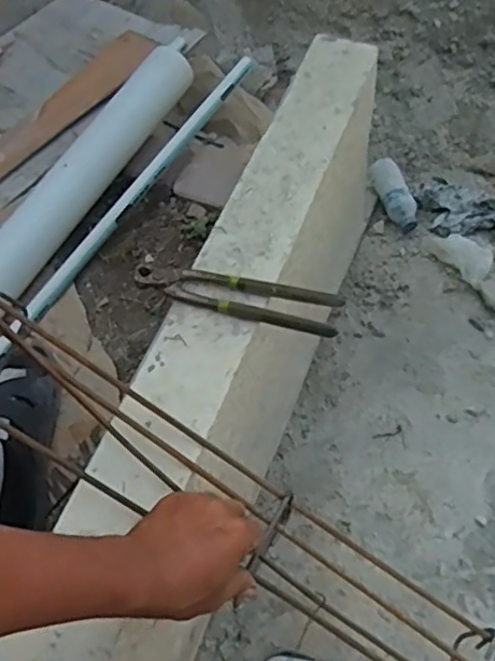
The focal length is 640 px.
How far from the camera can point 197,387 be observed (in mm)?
638

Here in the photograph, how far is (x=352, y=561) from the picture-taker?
3.122 feet

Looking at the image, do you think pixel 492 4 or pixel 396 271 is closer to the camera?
pixel 396 271

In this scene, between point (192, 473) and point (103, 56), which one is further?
point (103, 56)

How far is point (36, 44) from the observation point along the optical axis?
3.969ft

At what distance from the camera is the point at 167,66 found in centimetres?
108.7

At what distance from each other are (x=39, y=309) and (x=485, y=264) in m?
0.771

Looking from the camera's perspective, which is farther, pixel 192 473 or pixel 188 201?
pixel 188 201

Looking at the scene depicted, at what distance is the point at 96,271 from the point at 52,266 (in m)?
0.067

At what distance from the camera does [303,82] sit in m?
0.831

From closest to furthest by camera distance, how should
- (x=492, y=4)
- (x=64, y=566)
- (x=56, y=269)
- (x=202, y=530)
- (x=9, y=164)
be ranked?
(x=64, y=566)
(x=202, y=530)
(x=56, y=269)
(x=9, y=164)
(x=492, y=4)

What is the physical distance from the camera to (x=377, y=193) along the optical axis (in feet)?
4.174

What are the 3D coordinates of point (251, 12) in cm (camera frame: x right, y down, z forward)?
(0.9, -77.2, 152.4)

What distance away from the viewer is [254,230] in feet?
2.363

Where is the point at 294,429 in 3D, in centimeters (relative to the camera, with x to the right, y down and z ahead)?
(7.5, 15.8, 104.6)

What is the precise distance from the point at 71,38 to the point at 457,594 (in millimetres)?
1187

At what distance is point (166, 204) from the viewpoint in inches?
42.67

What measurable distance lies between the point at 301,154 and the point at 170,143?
36.3 cm

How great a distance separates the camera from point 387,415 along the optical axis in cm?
106.3

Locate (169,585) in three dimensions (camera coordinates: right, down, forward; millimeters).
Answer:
(-55, 178, 460)

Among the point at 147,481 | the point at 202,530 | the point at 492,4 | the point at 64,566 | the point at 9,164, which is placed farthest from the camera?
the point at 492,4

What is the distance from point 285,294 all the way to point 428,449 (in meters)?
0.489

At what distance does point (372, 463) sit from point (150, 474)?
520 millimetres
